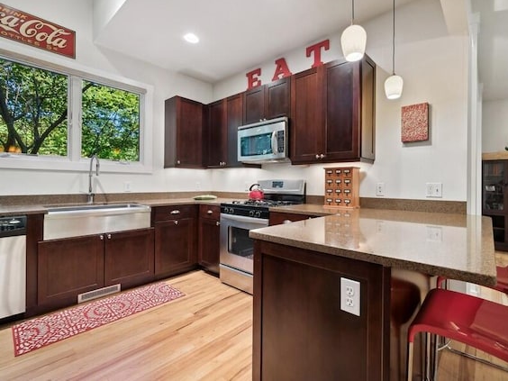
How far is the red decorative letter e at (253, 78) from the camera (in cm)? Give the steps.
Endpoints: (260, 68), (247, 88)
Physical size ~ 34.2 cm
Apparent size = sqrt((260 - 247)**2 + (88 - 68)**2) = 24 px
Focal length ~ 260 px
Depth = focal length * physical size / apparent size = 260 * 34.2 / 24 = 370.5 cm
